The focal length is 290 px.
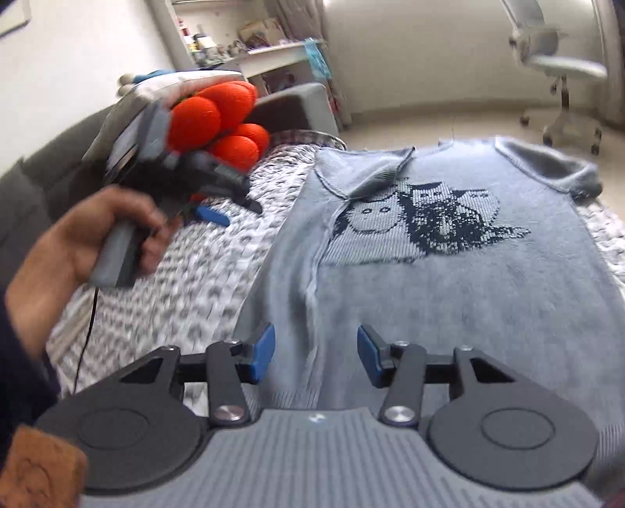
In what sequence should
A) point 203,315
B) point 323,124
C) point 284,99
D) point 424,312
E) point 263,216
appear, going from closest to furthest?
1. point 424,312
2. point 203,315
3. point 263,216
4. point 284,99
5. point 323,124

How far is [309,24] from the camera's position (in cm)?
158.7

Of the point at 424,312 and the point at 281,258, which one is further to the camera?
the point at 281,258

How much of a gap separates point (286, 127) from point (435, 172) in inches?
21.07

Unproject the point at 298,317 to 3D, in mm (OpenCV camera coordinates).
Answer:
(-13, 51, 252)

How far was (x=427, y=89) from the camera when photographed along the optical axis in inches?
69.27

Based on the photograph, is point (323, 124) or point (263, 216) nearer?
point (263, 216)

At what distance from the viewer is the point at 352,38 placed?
1676mm

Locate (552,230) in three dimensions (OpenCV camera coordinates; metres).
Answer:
(0.244, -0.029, 0.221)

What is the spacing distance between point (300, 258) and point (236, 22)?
217.4 cm

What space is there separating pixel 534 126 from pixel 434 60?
2.761 feet

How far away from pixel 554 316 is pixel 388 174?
27.6cm

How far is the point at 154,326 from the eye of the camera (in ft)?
1.074

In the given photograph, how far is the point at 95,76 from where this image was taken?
779 millimetres

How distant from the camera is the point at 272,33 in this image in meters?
1.586

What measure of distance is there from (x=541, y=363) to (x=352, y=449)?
0.624ft

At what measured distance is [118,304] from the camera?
0.442 meters

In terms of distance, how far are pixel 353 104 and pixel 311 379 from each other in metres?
2.297

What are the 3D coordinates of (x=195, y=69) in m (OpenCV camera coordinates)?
(-0.601, -0.968, 1.166)

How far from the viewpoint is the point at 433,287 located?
23.4 cm

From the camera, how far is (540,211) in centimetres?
24.4

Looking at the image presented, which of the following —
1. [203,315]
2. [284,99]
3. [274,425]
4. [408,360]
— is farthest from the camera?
[284,99]
